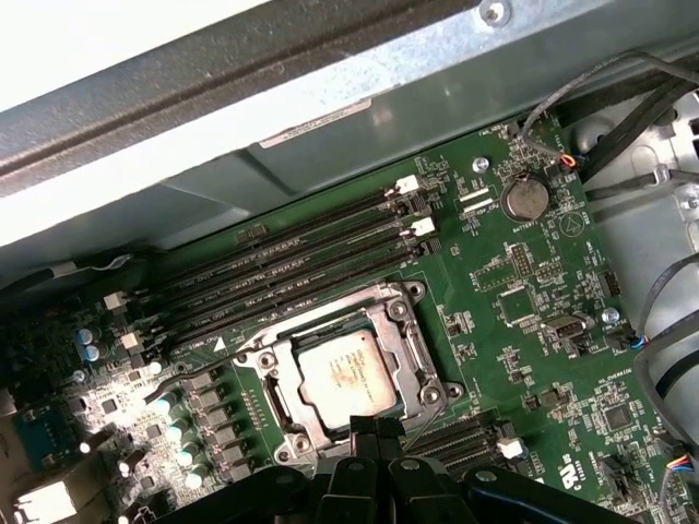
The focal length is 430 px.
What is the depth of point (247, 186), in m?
0.146
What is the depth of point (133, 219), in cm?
15.7
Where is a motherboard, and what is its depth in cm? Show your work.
Location: (438, 292)
Endpoints: (104, 481), (622, 309)
Apparent size = √((622 − 104)² + (481 − 309)²) = 546 px
True size ≈ 28.2 cm
Depth = focal length × true size ÷ apparent size = 430 × 28.2 ÷ 546 = 22.2 cm
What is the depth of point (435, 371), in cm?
21.5
